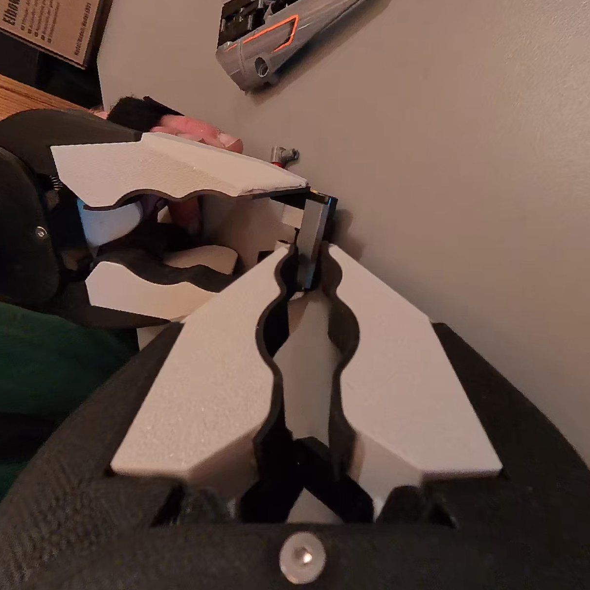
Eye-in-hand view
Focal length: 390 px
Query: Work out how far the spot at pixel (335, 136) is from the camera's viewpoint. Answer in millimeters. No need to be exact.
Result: Around 171 millimeters.
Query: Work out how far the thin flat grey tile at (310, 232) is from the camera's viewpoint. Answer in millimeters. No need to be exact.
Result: Around 148 millimeters.
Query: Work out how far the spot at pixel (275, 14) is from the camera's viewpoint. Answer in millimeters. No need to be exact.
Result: Around 189 millimeters.
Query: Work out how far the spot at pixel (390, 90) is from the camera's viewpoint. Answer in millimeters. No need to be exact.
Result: Around 150 millimeters.
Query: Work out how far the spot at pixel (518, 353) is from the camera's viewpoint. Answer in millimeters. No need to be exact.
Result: Around 105 millimeters.
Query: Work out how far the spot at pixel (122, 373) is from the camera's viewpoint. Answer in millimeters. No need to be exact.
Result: Around 82 millimeters.
